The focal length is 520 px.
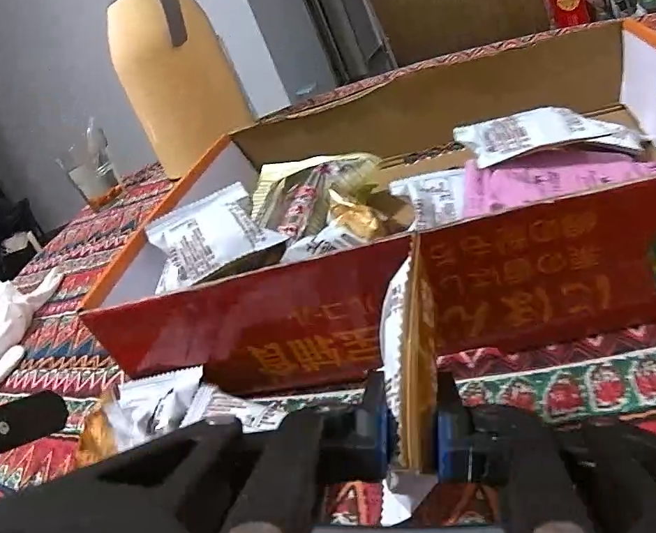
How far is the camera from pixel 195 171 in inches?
14.13

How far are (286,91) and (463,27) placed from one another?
1.882 m

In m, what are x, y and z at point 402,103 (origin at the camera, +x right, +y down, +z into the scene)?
(0.052, -0.120, 0.367)

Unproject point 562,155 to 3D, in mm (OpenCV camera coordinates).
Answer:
(101, -49, 205)

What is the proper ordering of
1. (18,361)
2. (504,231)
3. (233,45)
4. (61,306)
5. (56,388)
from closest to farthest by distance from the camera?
1. (504,231)
2. (56,388)
3. (18,361)
4. (61,306)
5. (233,45)

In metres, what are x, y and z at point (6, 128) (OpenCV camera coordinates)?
(-2.510, -1.019, 3.336)

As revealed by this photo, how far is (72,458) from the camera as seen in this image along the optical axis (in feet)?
0.865

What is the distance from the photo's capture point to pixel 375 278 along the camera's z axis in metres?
0.185

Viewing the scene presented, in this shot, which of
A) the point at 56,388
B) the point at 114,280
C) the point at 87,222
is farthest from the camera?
the point at 87,222

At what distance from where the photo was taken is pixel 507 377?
192 millimetres

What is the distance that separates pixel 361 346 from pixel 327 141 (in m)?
0.229

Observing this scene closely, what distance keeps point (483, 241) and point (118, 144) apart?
137.08 inches

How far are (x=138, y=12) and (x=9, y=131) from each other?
368.0cm

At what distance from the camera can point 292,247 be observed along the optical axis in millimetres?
240

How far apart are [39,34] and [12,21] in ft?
0.954

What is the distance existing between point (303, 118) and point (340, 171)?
0.097 metres

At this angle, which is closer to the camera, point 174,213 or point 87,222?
point 174,213

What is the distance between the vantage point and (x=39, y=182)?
11.763 feet

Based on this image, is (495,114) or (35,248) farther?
(35,248)

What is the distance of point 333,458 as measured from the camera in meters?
0.093

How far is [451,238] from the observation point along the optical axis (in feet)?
0.550

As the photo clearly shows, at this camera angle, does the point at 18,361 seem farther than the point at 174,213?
Yes

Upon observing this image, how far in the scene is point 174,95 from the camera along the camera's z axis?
0.581 metres
